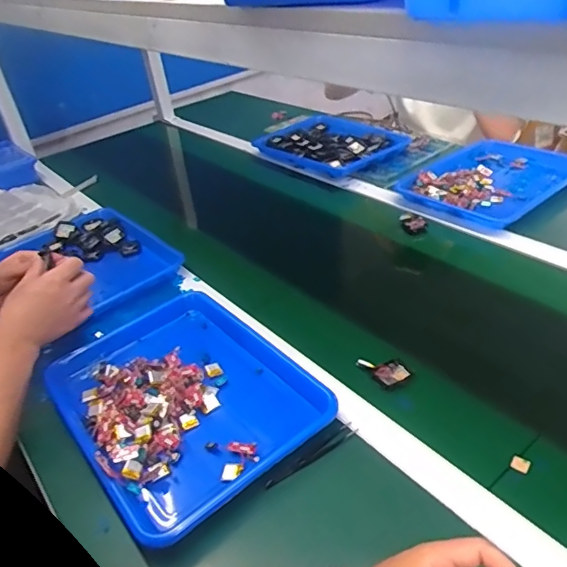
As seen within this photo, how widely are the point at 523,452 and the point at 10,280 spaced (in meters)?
0.671

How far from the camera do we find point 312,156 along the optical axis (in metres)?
1.155

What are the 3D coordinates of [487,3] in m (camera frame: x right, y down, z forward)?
(0.113, -0.155, 0.290)

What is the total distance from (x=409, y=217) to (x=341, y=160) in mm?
250

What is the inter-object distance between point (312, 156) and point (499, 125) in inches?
16.15

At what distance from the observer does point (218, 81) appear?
7.066 ft

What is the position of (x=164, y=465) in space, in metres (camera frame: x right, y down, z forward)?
(-0.126, 0.193, 0.555)

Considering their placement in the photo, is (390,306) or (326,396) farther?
(390,306)

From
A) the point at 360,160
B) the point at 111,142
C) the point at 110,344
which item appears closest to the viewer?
the point at 110,344

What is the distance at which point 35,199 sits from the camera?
44.76 inches

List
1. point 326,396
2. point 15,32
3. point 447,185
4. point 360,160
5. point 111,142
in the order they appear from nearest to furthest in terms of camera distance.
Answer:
point 326,396 → point 447,185 → point 360,160 → point 15,32 → point 111,142

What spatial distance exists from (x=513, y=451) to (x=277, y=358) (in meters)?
0.283

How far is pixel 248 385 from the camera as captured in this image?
0.643m

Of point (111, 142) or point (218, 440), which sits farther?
point (111, 142)

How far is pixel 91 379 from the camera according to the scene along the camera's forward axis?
26.63 inches

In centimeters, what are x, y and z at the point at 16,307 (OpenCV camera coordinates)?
(-31.5, 2.8, 61.7)

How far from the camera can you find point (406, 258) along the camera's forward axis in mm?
1626

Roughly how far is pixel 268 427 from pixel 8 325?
1.070 ft

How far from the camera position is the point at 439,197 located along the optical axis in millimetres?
947

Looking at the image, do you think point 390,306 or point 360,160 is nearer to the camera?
point 360,160

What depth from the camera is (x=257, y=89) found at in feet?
7.691

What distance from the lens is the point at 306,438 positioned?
54.9cm

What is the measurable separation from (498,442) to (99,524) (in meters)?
0.412
